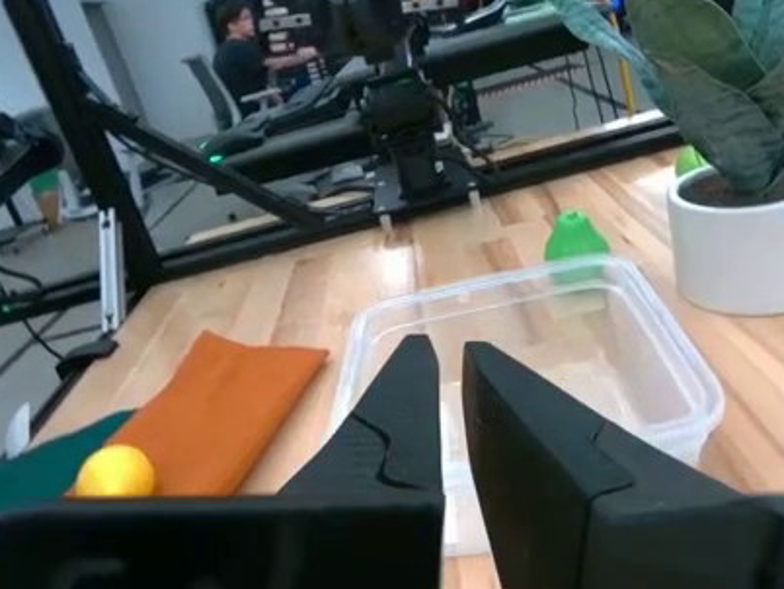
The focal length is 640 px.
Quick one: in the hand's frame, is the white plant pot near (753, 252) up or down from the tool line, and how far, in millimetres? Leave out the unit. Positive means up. -74
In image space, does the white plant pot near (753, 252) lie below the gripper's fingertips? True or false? false
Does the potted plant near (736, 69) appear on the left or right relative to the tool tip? right
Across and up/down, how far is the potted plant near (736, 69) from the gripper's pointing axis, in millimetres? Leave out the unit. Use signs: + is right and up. 187, 33
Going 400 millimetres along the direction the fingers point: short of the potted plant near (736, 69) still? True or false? false
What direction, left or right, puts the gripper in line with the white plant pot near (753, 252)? right
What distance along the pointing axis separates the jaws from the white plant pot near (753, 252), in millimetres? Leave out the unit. 265
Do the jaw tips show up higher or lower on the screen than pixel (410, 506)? higher
